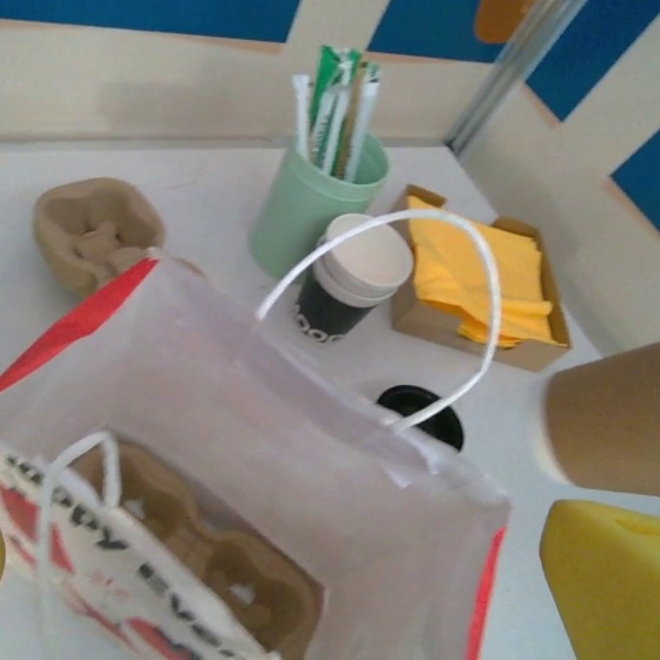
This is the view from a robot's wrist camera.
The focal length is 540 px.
Query: From what the wrist cam shows, up or down to be dead-on the moulded pulp carrier @ (191, 545)?
Result: down
Query: Is the gripper going to be short of the paper bag @ (275, 426) even after moving 30 cm in the direction it points? Yes or no?
Result: no
Query: After going 19 cm forward, am I still short of the takeout coffee @ (351, 289)? Yes or no?
Result: yes
Query: The takeout coffee @ (351, 289) sideways from the fingers: how far? Report lengths in cm. Digits only. Positive means left.
Result: -8
Query: Is the robot's tool lined up with the paper bag @ (275, 426), allowing 4.7 cm of error? Yes or no?
Result: no
